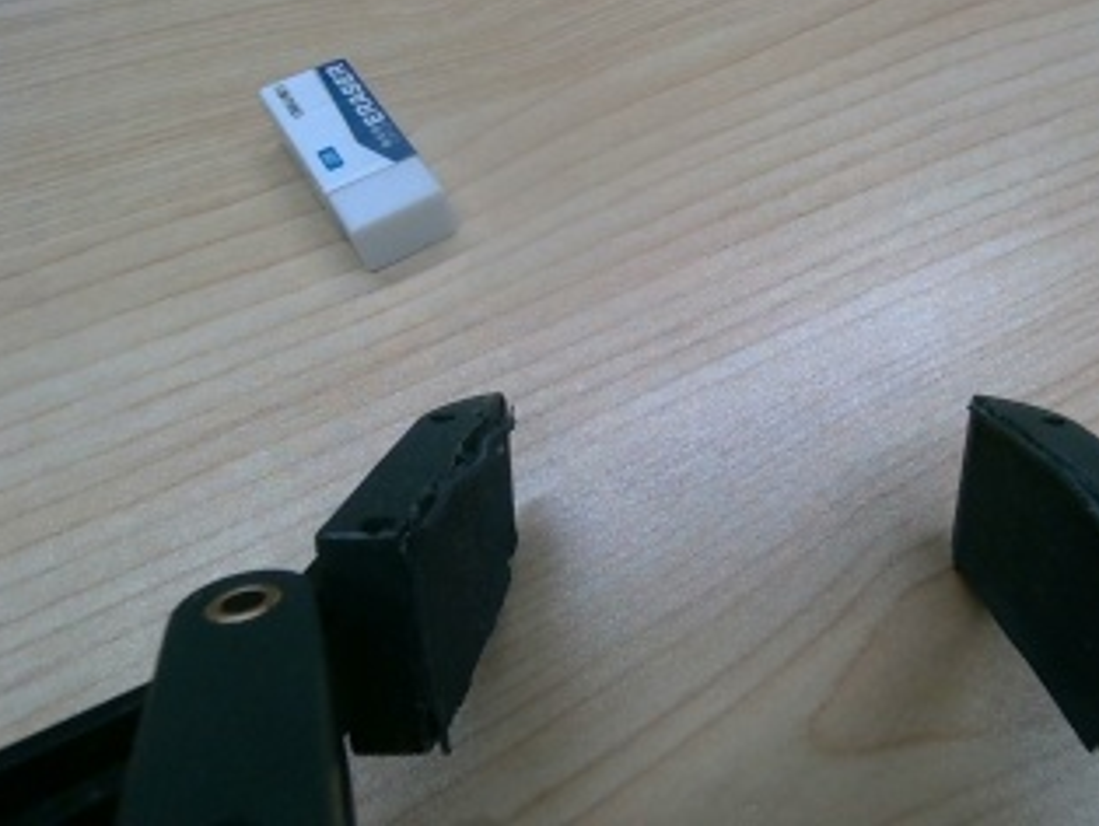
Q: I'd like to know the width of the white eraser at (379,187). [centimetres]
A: 1.6 centimetres.
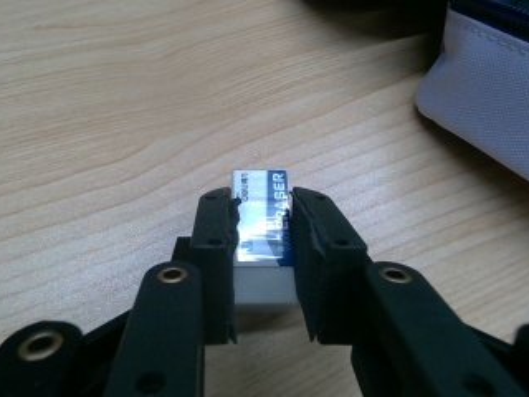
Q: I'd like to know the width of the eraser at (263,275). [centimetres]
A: 1.3 centimetres.
